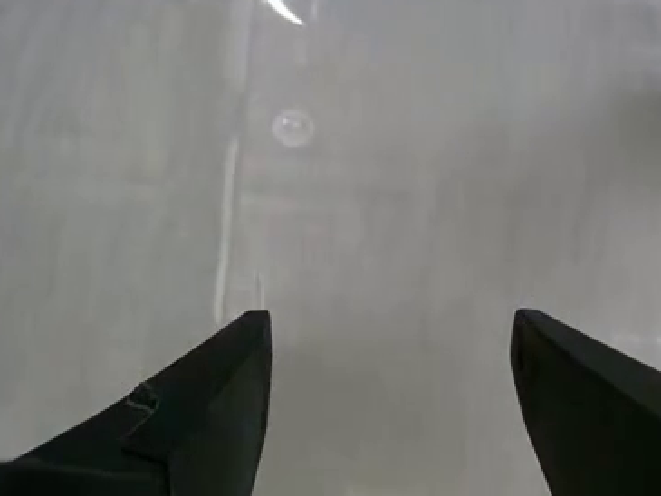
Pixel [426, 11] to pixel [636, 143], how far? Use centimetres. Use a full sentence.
The 3D distance between pixel [426, 11] and pixel [636, 143] comes to 9.4 cm.
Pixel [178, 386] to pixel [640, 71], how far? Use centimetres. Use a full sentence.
The 3D distance between pixel [178, 386] and pixel [640, 71] comes to 22.3 cm.
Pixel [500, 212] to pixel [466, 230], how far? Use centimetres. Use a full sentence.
The 3D distance between pixel [500, 212] and pixel [466, 230] comes to 1.5 cm.
